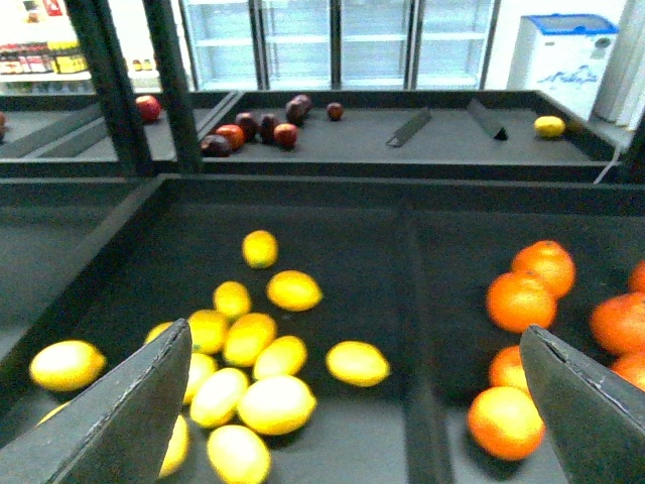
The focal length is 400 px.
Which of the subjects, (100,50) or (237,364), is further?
(100,50)

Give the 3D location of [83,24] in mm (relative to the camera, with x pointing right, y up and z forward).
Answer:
(-468, 434, 776)

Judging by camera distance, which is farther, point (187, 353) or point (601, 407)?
point (187, 353)

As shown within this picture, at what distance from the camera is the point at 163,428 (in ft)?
0.280

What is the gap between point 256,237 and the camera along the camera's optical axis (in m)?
0.776

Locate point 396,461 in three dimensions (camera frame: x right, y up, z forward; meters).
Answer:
(0.085, -0.247, 0.459)

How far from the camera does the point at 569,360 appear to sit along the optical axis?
0.273 ft

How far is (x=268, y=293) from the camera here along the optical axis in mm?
680

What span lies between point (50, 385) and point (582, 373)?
2.018ft

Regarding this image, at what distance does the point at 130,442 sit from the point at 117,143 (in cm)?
98.5

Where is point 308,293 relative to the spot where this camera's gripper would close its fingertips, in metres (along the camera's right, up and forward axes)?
(-0.030, -0.054, 0.549)

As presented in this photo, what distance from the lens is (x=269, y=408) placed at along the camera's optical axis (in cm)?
46.1

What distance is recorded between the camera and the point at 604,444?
0.074 m

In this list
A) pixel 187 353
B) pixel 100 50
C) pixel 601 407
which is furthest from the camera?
pixel 100 50

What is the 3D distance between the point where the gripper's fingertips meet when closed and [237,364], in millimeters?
491

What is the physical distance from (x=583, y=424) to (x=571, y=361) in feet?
0.039

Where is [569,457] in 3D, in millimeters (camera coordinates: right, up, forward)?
(52, -44, 83)

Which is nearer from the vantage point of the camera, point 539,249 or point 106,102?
point 539,249

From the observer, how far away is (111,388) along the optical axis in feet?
0.237

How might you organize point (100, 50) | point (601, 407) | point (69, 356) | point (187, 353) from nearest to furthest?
point (601, 407), point (187, 353), point (69, 356), point (100, 50)

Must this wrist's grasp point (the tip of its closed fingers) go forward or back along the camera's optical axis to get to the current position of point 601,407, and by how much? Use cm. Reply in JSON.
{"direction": "back", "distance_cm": 2.6}

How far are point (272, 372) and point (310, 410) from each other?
67mm

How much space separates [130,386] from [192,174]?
0.952 metres

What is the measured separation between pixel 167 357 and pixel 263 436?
1.470 feet

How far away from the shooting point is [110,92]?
845 mm

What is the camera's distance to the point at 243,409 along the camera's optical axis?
0.469 metres

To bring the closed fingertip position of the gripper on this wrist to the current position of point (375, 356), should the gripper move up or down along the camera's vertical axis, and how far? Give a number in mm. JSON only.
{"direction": "down", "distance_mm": 124}
